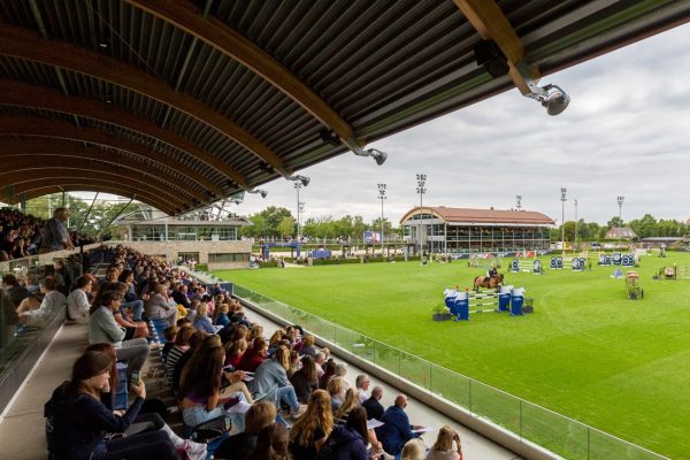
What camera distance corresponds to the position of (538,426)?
6.77 m

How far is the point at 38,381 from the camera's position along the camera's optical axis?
19.8 ft

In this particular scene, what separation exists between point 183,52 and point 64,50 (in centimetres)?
228

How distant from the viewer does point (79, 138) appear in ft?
49.2

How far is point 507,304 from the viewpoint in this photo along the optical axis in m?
22.2

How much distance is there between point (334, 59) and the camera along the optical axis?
687cm

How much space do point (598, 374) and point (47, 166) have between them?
25.4 metres

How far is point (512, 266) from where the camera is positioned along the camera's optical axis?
45.7m

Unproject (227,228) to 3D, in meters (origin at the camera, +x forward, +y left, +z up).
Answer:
(60.25, 16.17, 0.24)

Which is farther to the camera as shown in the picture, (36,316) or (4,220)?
(4,220)

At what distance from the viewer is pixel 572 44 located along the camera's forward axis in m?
4.41

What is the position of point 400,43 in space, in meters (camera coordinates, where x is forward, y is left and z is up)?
(5.93, -0.75, 2.52)

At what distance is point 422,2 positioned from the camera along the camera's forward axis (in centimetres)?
512

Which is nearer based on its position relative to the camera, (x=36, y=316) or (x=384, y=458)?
(x=384, y=458)

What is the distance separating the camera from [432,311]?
2250 centimetres

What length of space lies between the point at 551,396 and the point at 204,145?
41.3 ft

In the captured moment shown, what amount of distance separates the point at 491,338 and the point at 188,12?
49.1 ft

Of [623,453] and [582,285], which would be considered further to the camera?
[582,285]

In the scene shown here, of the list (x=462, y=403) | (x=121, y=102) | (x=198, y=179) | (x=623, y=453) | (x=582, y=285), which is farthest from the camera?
(x=582, y=285)

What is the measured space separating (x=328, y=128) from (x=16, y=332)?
611cm

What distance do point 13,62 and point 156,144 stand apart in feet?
21.6

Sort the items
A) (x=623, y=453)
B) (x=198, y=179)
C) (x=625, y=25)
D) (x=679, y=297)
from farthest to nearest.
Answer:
(x=679, y=297) → (x=198, y=179) → (x=623, y=453) → (x=625, y=25)

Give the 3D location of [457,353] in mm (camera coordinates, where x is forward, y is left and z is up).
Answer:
(14922, -3809, -4199)
